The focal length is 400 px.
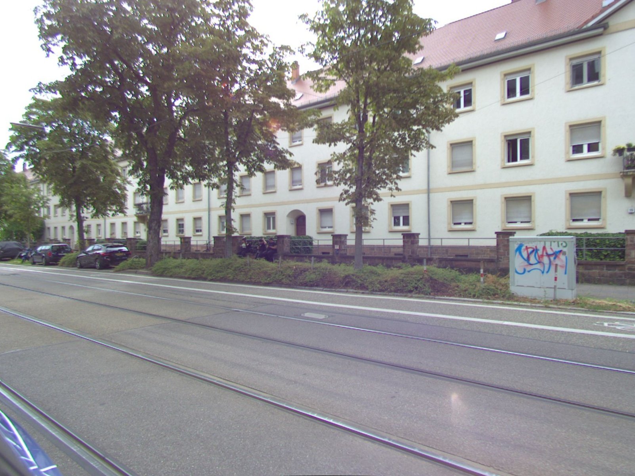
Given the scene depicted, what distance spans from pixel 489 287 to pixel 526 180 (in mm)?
10820

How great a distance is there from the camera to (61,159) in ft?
80.2

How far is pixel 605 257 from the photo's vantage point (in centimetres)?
1206

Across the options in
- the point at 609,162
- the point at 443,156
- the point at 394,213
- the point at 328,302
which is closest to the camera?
the point at 328,302

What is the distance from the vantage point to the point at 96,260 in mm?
23131

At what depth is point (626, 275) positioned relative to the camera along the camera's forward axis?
11346mm

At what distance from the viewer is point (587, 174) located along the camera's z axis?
55.5ft

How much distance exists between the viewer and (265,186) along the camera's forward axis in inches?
1179

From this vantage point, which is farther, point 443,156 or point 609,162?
point 443,156

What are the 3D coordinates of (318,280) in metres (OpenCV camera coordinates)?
(0.03, 1.32, 12.63)

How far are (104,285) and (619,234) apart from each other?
18.6 m

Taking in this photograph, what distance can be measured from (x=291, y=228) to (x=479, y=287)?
1939 cm

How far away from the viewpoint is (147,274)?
18.8 m

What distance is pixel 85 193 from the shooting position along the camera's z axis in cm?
2861

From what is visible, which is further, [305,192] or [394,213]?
[305,192]

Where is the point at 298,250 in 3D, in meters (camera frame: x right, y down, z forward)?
(-1.09, 0.67, 22.64)

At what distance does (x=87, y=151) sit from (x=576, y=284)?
27663 millimetres

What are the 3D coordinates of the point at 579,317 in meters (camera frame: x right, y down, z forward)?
(5.00, 1.48, 7.40)

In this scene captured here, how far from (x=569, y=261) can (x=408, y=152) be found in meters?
6.22

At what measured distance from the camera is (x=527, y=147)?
74.3ft

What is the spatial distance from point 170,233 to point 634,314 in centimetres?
3642

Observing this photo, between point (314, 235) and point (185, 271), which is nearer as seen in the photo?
point (185, 271)

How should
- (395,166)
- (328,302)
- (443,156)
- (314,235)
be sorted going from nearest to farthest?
(328,302)
(395,166)
(443,156)
(314,235)
